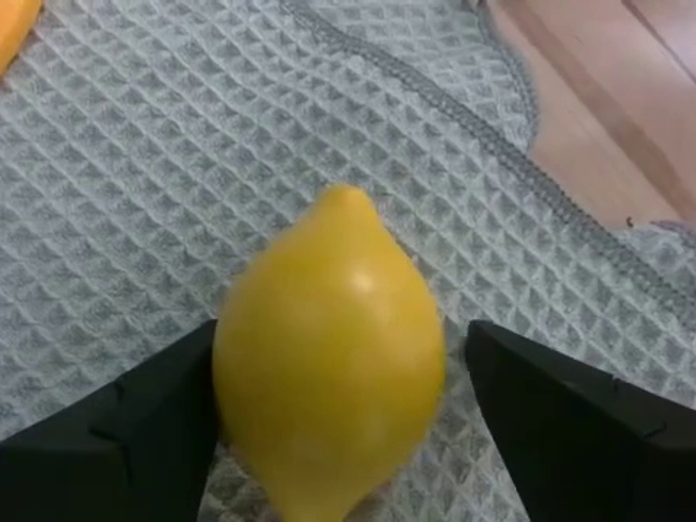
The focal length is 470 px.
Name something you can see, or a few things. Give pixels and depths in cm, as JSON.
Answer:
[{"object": "grey cloth", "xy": [74, 261], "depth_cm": 10.4}, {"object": "lemon", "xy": [329, 348], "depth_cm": 7.3}]

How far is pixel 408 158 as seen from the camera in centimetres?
12.2

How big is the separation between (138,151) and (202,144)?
0.052 ft

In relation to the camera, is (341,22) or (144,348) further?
(341,22)

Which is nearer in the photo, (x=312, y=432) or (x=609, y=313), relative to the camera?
(x=312, y=432)

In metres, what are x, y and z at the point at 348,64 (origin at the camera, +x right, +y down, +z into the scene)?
(0.000, -0.055, 0.131)

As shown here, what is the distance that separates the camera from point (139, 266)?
107 mm

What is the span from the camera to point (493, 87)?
135 millimetres

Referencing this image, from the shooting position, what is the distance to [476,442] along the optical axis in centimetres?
10.4

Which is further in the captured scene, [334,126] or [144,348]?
[334,126]

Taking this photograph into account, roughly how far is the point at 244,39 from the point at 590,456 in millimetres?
124

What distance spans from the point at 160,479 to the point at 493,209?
0.093 metres

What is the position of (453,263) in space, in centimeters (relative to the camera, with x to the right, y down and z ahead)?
(2.5, 0.0, 11.3)

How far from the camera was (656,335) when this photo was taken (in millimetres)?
116

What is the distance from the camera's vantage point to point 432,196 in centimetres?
11.8

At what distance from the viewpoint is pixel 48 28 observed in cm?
11.8

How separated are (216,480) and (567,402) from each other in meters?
0.068

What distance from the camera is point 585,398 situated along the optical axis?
72 mm
